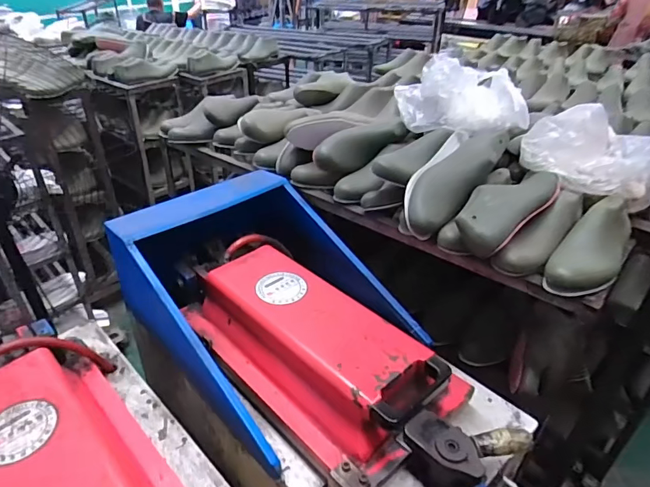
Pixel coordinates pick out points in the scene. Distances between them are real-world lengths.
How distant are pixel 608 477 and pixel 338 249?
4.556ft

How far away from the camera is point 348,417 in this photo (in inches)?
26.54

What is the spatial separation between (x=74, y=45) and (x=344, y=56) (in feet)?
4.526

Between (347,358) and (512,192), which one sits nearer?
(347,358)

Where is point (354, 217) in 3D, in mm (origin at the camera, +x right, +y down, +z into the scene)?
(63, -57, 1009)

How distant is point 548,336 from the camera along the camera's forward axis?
950 millimetres

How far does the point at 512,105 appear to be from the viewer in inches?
36.88

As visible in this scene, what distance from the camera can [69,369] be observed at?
76.6cm

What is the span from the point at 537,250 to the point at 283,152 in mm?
583

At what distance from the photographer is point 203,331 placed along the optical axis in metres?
0.867

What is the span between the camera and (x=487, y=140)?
0.911 metres

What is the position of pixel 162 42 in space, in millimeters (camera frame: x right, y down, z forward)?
(-856, -1059, 2318)

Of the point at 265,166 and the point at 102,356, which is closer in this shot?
the point at 102,356

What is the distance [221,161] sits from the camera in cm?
126.4

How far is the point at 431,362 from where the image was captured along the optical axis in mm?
720

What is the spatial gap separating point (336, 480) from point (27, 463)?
0.404 metres

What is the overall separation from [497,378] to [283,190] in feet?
2.033

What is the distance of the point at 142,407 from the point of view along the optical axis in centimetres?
77.1

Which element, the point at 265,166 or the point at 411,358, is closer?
the point at 411,358

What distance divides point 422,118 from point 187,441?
79.6cm

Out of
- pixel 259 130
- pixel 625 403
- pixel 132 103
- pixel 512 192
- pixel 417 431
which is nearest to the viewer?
pixel 417 431

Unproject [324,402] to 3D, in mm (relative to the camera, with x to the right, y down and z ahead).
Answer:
(-2, 249, 715)

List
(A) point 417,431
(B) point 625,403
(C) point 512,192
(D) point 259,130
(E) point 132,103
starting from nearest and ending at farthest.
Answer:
1. (A) point 417,431
2. (C) point 512,192
3. (D) point 259,130
4. (B) point 625,403
5. (E) point 132,103
